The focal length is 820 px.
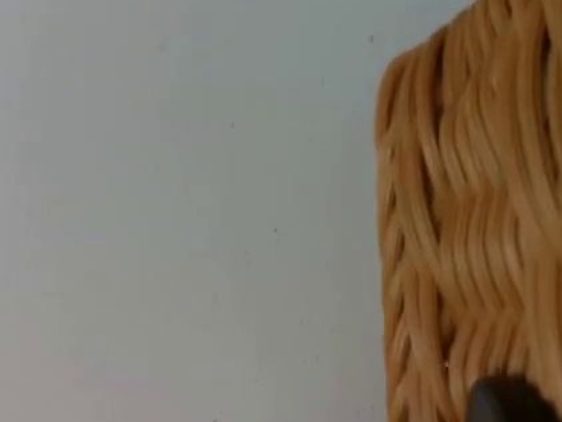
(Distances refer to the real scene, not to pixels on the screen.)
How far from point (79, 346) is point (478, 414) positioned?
10.9 centimetres

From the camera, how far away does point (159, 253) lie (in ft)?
0.66

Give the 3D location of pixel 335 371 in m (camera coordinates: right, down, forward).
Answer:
(0.014, 0.042, 0.213)

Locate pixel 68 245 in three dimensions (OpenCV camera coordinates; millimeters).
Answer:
(-50, 8, 194)

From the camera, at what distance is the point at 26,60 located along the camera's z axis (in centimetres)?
19.1

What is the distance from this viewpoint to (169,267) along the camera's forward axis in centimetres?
20.2

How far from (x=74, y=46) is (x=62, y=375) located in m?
0.08

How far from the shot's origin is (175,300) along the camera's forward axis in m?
0.20

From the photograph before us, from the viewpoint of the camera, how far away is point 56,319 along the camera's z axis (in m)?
0.19

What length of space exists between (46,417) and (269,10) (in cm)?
11.4

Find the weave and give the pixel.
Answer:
(535, 198)

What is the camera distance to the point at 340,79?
0.21 m

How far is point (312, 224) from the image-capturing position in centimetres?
21.0

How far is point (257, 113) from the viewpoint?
21.0cm
